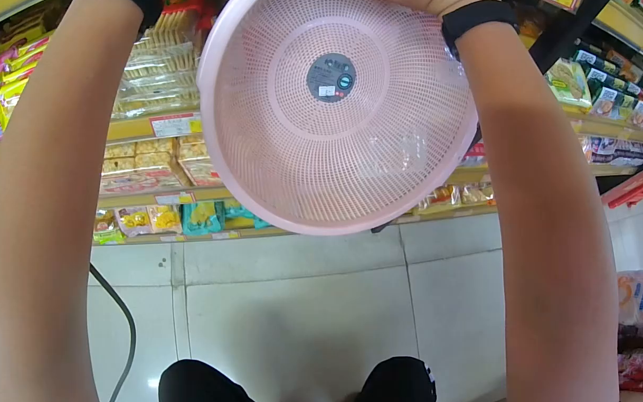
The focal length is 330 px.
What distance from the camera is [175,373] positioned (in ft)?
1.721

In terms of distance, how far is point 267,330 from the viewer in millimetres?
960

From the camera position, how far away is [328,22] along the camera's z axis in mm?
337

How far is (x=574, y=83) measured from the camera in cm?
46.2

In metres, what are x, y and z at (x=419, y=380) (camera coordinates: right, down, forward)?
(0.212, 0.390, 0.604)

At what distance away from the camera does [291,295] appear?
3.331 ft

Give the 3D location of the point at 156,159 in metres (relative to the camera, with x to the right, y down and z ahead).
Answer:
(-0.288, -0.072, 0.513)

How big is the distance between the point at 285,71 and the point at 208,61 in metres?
0.137

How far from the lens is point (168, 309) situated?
3.120ft

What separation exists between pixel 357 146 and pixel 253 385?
0.855m

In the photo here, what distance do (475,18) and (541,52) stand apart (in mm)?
212

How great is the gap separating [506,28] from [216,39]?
22.8 cm

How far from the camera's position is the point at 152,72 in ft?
1.054

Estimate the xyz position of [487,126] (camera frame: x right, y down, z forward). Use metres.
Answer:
(0.119, -0.053, 0.206)

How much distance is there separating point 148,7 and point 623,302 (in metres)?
1.625

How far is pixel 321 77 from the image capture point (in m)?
0.373

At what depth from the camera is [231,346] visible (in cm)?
93.0
